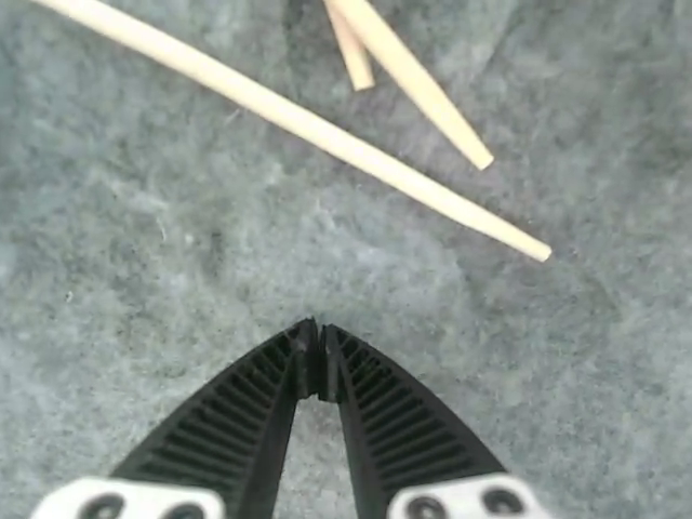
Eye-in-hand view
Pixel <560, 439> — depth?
5.7 in
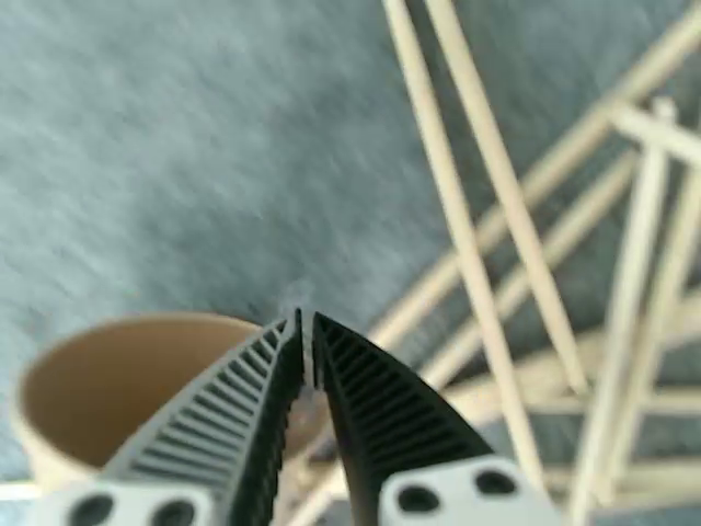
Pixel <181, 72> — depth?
5.9 in
